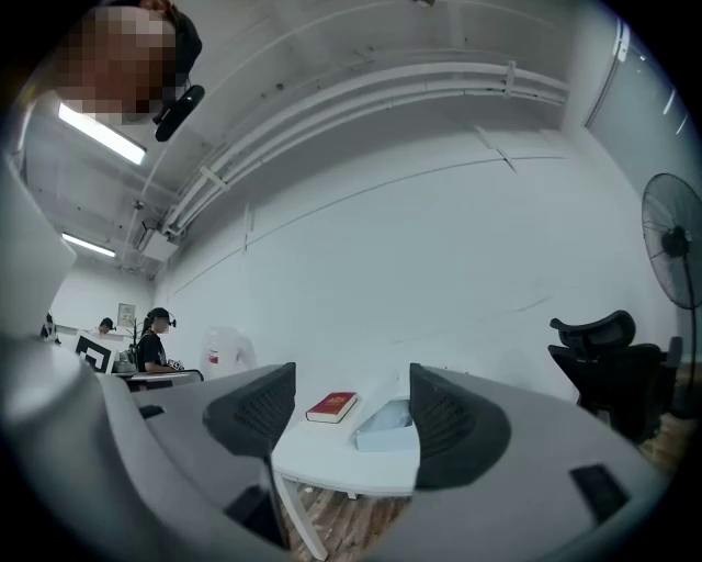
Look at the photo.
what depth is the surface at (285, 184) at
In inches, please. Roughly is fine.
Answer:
Approximately 59 inches.
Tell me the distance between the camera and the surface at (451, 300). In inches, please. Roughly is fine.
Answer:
Approximately 32 inches.
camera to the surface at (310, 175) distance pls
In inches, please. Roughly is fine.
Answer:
Approximately 56 inches.
